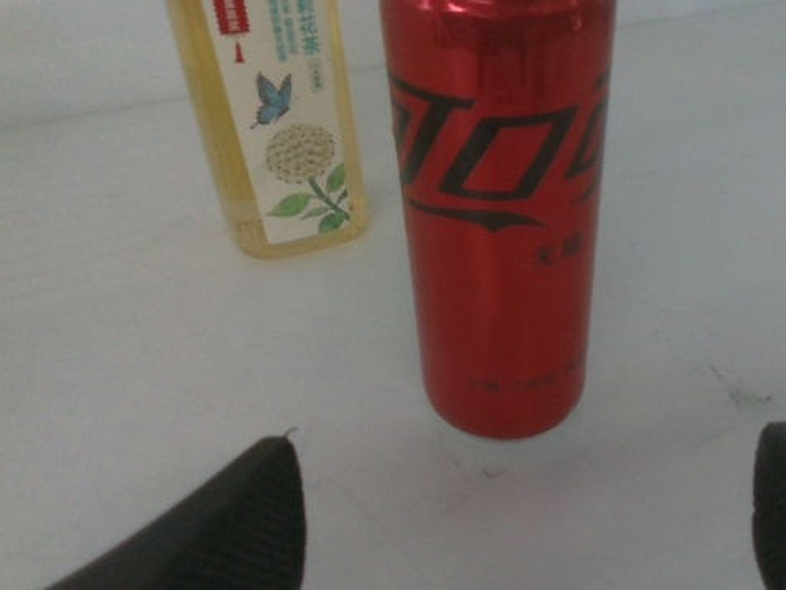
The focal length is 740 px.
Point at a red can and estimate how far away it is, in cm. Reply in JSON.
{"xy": [498, 215], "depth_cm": 18.6}
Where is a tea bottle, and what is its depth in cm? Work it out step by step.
Pixel: (275, 122)
Edges: (201, 132), (350, 110)
Span in pixels = sqrt((350 - 201)**2 + (132 - 110)**2) = 151 px
Actual span ~ 5.9 cm
Distance from the camera = focal length * actual span / span in pixels = 740 * 5.9 / 151 = 28.9 cm
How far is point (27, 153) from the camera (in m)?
0.419
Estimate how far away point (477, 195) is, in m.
0.184
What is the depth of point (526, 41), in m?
0.159
